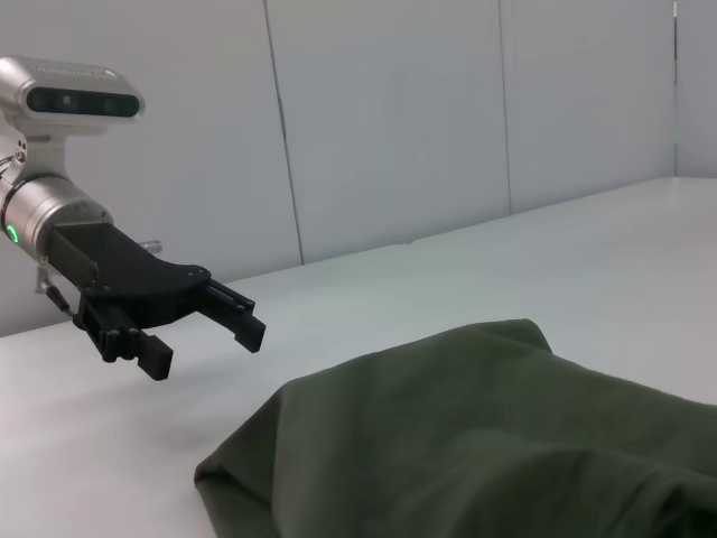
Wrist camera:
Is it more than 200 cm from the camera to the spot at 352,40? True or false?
false

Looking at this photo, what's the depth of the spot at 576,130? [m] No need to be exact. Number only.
1.18

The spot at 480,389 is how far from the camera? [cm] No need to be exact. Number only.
38

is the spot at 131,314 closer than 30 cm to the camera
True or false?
false

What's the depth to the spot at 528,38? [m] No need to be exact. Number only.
1.10

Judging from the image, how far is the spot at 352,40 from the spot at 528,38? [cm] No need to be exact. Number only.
32

